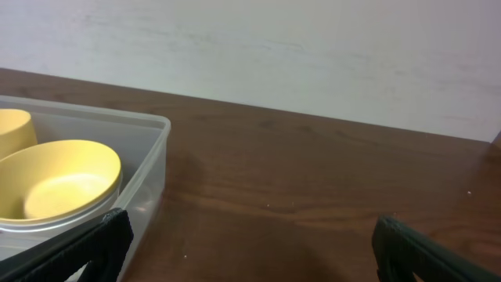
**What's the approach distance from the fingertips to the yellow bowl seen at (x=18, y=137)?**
17.2 cm.

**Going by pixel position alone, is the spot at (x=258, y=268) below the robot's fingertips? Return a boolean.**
True.

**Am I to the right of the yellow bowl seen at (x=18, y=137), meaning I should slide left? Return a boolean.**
True

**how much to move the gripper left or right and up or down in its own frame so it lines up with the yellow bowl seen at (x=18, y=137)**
24.7 cm left, then 3.8 cm down.

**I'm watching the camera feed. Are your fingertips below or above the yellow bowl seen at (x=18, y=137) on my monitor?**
Below.

